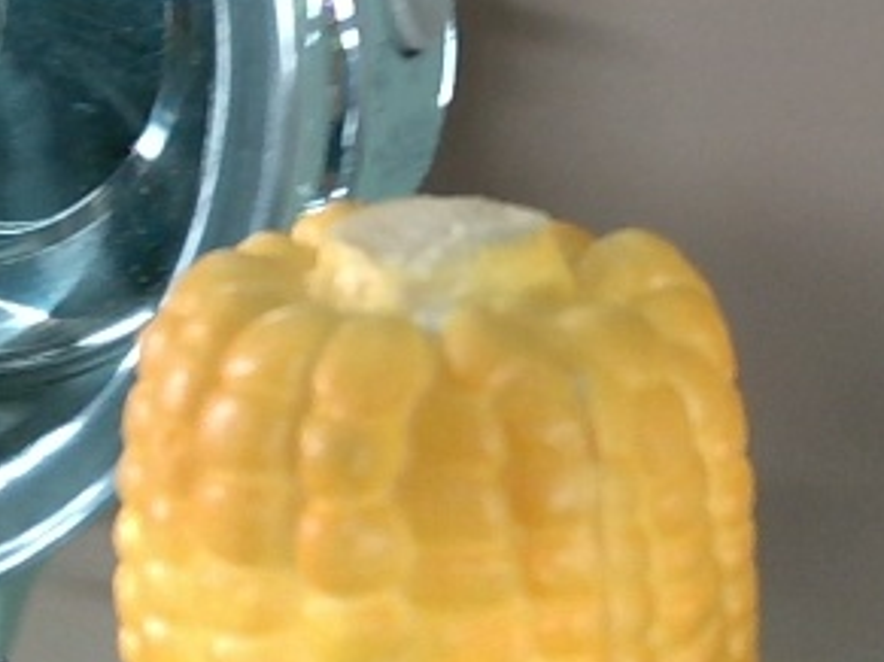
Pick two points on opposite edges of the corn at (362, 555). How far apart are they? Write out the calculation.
Real size: about 4.6 cm
Edges: (119, 555), (751, 555)
Size in pixels = 751 - 119 = 632 px
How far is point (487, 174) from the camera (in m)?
0.341
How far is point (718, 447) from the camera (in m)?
0.087
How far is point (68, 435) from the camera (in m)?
0.245
